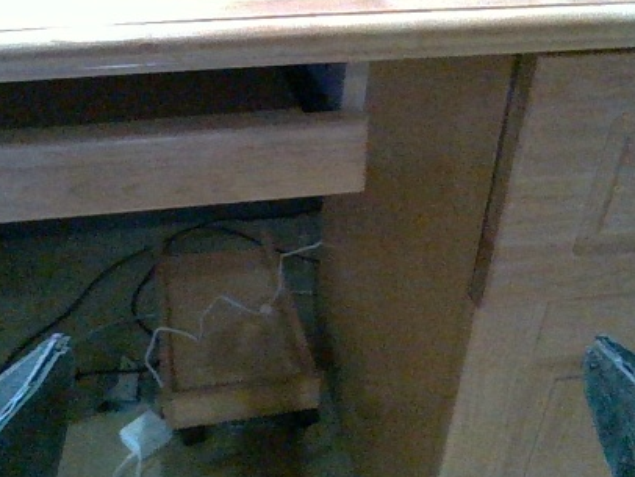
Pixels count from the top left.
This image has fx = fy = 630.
Pixel (188,316): more than 2500 millimeters from the lens or not?
No
Which is nearer to us in this shot, pixel (391,36) or pixel (541,352)?
Pixel (391,36)
Need depth of pixel (318,138) from the camera. Answer in mm.
340 millimeters
